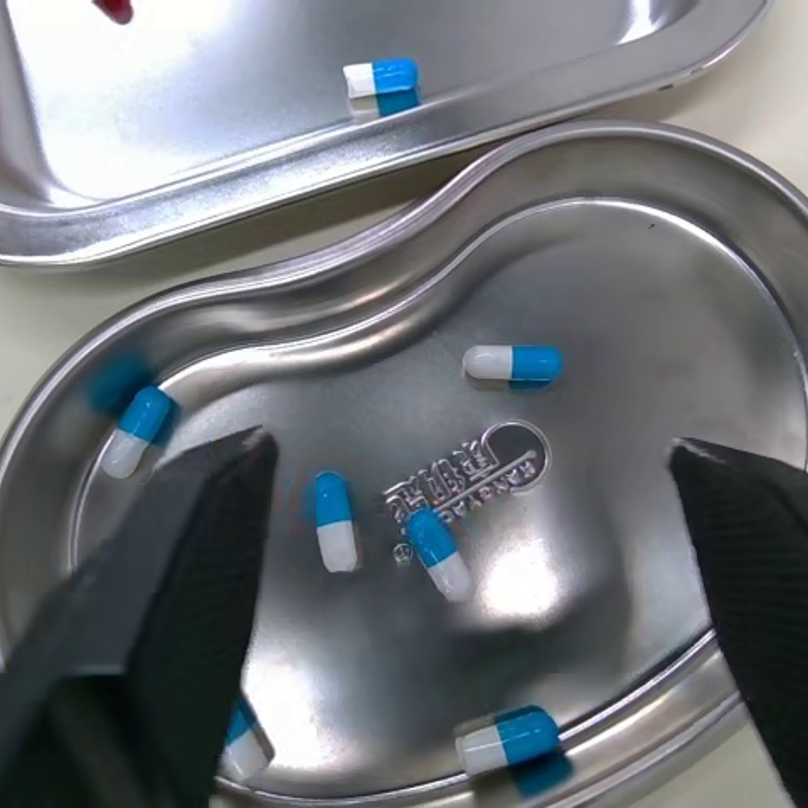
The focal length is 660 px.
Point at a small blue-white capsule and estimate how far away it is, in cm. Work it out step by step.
Pixel: (145, 416)
Endpoints: (109, 473), (160, 392)
Apparent span = √((160 − 109)² + (473 − 392)²) = 96 px
Real span ≈ 2.0 cm
Distance from the camera = focal length × real span / apparent span = 660 × 2.0 / 96 = 13.8 cm
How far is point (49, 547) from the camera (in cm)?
13.0
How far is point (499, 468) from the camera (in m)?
0.143
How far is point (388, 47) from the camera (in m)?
0.172
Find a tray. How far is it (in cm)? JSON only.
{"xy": [711, 310], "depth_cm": 14.9}
